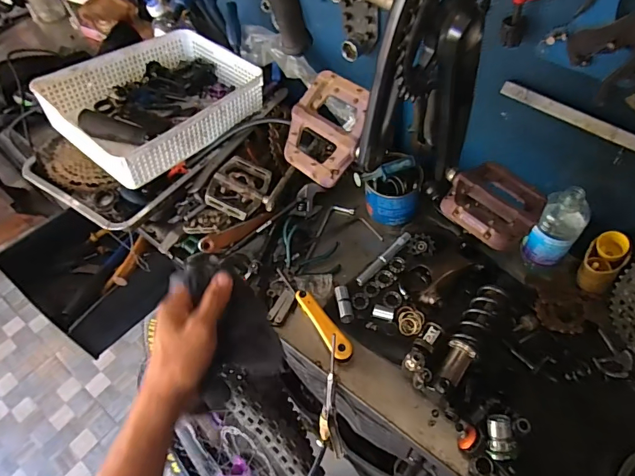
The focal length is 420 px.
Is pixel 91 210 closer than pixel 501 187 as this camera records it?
No

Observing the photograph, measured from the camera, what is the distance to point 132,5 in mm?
1047

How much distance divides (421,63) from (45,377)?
1746 mm

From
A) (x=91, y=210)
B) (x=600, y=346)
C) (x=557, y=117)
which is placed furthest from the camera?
(x=91, y=210)

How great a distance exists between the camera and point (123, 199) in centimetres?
78.1

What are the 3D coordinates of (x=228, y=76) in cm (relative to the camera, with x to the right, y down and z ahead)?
(-18.6, -34.2, 90.9)

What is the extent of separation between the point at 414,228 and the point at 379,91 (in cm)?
41.8

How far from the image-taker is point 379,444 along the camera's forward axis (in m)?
0.769

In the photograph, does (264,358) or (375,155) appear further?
(264,358)

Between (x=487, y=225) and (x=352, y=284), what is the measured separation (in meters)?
0.312

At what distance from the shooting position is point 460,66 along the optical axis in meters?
0.350

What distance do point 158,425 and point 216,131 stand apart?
1.785 feet

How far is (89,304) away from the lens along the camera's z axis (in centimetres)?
90.6

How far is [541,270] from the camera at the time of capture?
2.259ft

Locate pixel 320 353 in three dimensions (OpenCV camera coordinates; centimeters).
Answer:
(0.7, 17.8, 64.7)

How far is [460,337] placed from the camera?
0.595 meters

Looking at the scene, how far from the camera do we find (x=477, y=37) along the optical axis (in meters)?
0.341

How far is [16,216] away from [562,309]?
2178 mm

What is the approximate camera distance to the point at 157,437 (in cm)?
38.6

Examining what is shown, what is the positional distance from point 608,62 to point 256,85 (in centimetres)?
57.6

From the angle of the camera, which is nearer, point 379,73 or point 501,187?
point 379,73

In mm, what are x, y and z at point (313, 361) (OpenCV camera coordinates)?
(-5, 187, 640)

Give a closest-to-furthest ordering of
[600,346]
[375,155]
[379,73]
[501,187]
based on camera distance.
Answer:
1. [379,73]
2. [375,155]
3. [501,187]
4. [600,346]
